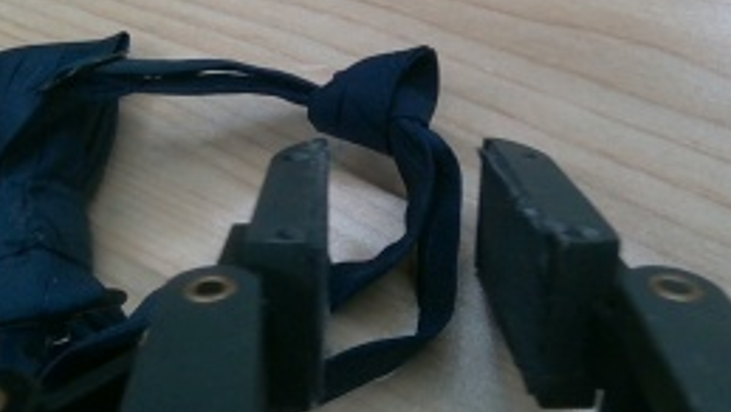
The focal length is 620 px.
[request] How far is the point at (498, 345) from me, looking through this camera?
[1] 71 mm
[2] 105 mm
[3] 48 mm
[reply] 2
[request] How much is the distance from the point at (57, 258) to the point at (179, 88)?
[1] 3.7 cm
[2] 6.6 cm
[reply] 1
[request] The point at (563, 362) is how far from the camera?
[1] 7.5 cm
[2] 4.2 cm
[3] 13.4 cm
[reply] 1
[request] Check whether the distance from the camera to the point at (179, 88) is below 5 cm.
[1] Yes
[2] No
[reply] 2
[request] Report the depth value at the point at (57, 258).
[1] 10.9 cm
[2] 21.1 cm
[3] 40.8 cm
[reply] 1
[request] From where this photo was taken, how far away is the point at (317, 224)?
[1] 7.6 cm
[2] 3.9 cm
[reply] 1
